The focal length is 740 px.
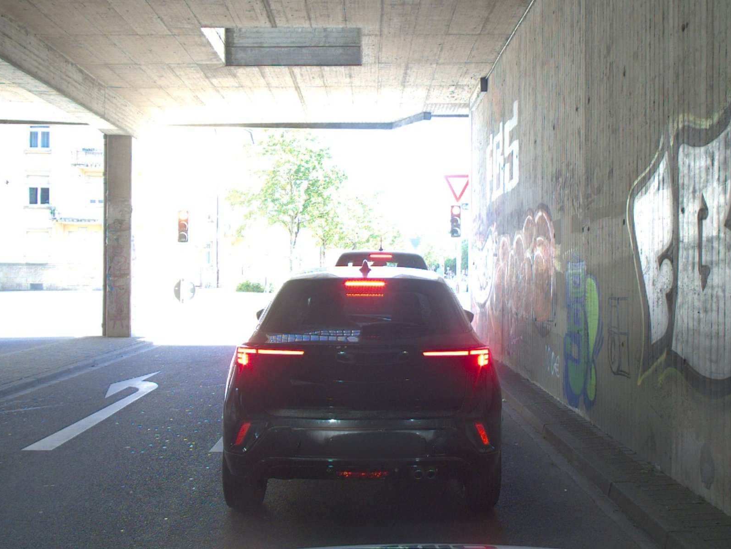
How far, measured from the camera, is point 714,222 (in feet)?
15.3

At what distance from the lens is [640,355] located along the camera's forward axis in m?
5.94

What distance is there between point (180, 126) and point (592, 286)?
12821 millimetres

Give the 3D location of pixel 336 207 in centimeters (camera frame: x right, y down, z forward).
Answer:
(-222, -487, 5664)

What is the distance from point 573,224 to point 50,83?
327 inches

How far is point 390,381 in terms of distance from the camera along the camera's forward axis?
14.1 ft

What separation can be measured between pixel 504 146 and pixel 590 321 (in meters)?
5.26

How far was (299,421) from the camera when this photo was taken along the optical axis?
14.0 feet

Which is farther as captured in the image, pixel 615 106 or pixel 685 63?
pixel 615 106

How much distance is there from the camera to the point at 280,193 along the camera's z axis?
60.7 metres

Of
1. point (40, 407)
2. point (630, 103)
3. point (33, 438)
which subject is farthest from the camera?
point (40, 407)

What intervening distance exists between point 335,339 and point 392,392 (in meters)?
0.45

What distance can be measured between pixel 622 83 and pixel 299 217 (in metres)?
54.2

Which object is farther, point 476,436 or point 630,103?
point 630,103

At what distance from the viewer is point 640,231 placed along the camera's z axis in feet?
19.6

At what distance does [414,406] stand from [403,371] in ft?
0.68

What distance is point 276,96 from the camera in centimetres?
1483

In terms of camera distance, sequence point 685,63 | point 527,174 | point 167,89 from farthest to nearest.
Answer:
point 167,89 → point 527,174 → point 685,63

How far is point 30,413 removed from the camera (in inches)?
312

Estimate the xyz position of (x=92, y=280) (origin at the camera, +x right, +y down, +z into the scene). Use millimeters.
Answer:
(-17366, 353, 47857)

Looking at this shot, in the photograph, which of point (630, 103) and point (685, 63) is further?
point (630, 103)

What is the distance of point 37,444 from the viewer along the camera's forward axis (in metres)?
6.56

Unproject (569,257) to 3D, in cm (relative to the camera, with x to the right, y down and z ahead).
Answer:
(225, -17, 807)
